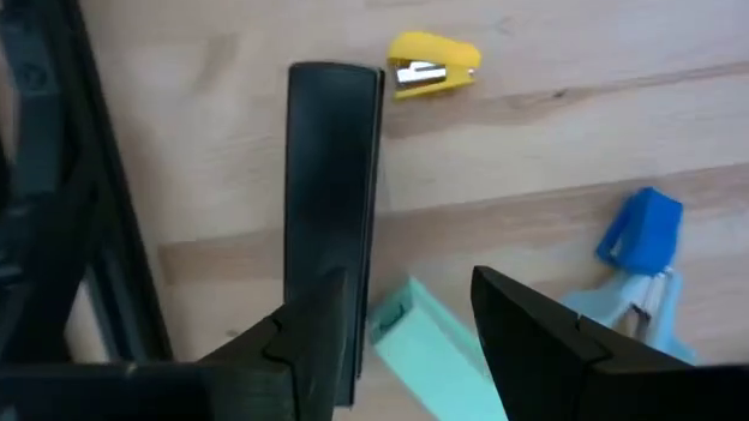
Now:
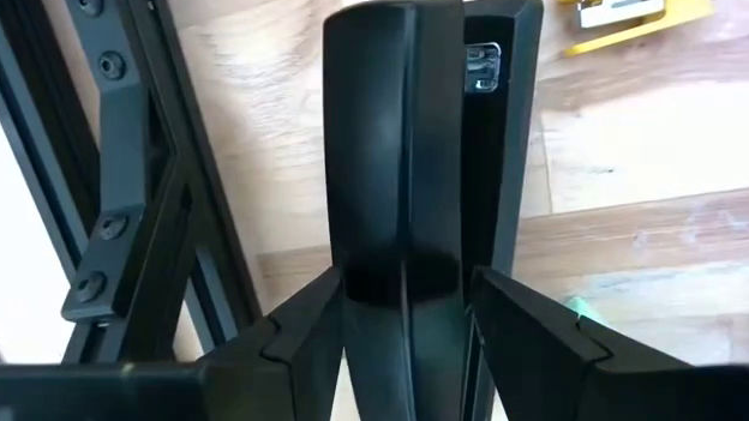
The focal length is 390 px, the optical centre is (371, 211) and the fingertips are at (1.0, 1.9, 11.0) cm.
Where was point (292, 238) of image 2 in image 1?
[191, 230]
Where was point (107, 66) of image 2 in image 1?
[29, 77]
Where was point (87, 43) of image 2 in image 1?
[14, 57]
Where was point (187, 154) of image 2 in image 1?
[97, 155]
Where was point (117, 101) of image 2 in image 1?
[35, 106]
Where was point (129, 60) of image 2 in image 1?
[49, 74]
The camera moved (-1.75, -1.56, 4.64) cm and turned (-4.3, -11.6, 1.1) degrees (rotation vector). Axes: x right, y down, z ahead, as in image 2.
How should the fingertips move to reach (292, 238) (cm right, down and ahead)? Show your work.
In image 1: (191, 230)
Lens distortion: small
Corrected for the turn = (191, 230) rotated by (4.3, 11.6, -1.1) degrees = (280, 203)
Shift in y = 203 − 238 = -35 px
Pixels from centre = 203 − 211 = -8 px
Depth = (focal length × move down − pixels from centre × move ahead) / shift = (390 × (-1.56) − (-8) × 4.64) / (-35) = (-608.4 − (-37.12)) / (-35) = -571.28 / (-35) = 16.3 cm
Right of the camera = (x − centre x) × depth / focal length = (292 − 371) × 16.3 / 390 = -3.3 cm
Down from the camera = (y − centre y) × depth / focal length = (238 − 211) × 16.3 / 390 = 1.1 cm
From the fingertips = (right, down, depth) − fingertips = (-3.3, 1.1, 16.3) − (1.0, 1.9, 11.0) = (-4.3, -0.8, 5.3) cm
Between the fingers? no
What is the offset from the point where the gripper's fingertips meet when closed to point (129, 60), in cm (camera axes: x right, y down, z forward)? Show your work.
In image 1: (49, 74)
Lens distortion: small
Corrected for the turn = (49, 74) rotated by (4.3, 11.6, -1.1) degrees = (155, 65)
Shift in x = 155 − 129 = 26 px
Pixels from centre = 155 − 371 = -216 px
Depth = (focal length × move right − pixels from centre × move ahead) / shift = (390 × (-1.75) − (-216) × 4.64) / 26 = (-682.5 − (-1002.24)) / 26 = 319.74 / 26 = 12.3 cm
Right of the camera ≈ -7.8 cm
Down from the camera ≈ -4.8 cm
From the fingertips = (right, down, depth) − fingertips = (-7.8, -4.8, 12.3) − (1.0, 1.9, 11.0) = (-8.8, -6.7, 1.3) cm
Between the fingers? no
